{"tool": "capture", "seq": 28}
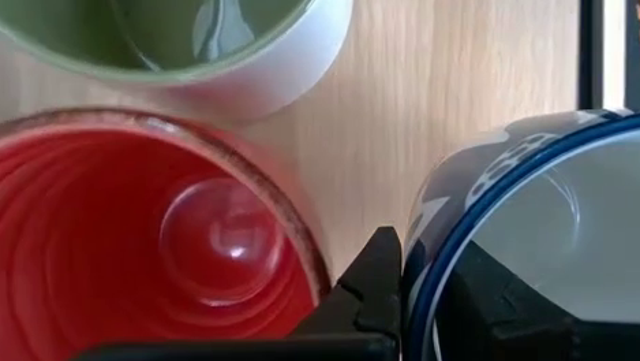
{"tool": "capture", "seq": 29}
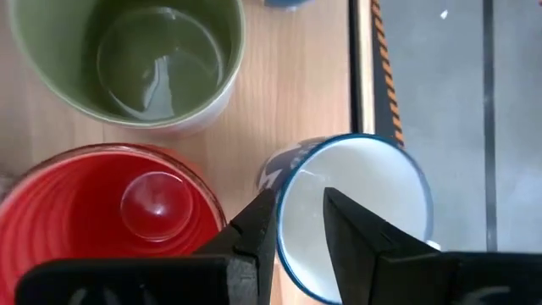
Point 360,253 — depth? It's 0.071 metres away.
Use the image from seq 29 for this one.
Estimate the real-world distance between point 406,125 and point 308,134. Looks like 1.216 metres.
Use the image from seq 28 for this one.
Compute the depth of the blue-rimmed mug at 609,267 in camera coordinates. Maybe 0.119 metres.
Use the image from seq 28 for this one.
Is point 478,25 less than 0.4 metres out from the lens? yes
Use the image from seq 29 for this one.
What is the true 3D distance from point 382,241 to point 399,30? Roughly 1.497 metres in a straight line.
